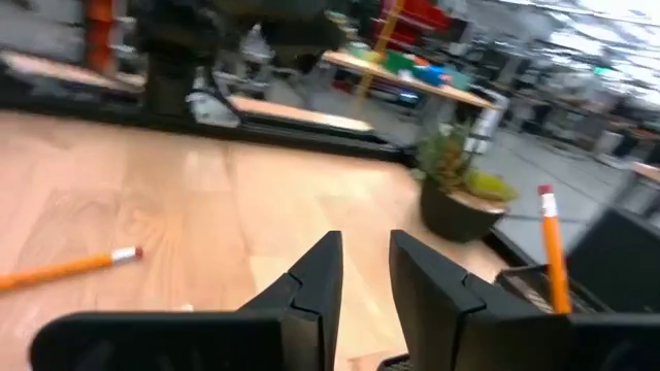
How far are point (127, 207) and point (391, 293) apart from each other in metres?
0.229

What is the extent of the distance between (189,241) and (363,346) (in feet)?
0.498

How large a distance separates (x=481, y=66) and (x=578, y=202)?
1.971 meters

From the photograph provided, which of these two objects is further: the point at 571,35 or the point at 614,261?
the point at 571,35

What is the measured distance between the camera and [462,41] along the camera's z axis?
423.4cm

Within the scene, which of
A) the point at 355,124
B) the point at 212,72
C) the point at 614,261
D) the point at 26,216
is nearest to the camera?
the point at 26,216

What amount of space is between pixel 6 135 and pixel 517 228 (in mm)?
2929

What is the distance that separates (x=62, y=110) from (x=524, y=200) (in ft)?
11.861

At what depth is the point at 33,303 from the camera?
0.181 m

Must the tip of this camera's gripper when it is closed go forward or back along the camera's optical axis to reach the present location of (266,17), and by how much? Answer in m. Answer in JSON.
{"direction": "forward", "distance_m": 0.105}

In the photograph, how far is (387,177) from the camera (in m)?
0.494

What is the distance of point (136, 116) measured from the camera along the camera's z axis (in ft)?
1.220

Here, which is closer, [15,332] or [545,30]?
[15,332]

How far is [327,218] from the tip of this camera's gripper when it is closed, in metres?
0.241

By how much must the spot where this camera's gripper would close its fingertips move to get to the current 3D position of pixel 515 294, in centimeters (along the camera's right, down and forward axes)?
(8.9, 3.9, 6.9)

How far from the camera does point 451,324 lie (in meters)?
0.062

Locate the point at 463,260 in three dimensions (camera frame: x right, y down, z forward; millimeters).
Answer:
(146, 81, 367)

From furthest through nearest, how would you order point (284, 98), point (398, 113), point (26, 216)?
point (398, 113) > point (284, 98) > point (26, 216)

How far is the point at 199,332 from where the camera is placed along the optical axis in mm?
35

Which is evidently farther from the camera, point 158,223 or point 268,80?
point 268,80

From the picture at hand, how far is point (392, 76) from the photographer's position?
2.201 meters

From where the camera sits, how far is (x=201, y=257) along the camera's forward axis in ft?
0.817

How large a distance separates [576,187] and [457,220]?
5.059 metres

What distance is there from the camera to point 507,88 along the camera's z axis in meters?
4.166

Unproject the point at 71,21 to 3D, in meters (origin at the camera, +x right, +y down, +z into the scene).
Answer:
(-1.515, -0.971, 1.926)

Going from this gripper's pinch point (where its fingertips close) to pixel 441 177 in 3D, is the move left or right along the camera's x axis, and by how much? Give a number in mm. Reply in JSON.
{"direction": "right", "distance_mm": 112}

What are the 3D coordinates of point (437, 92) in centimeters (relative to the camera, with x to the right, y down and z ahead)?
(76.4, -68.1, 238.0)
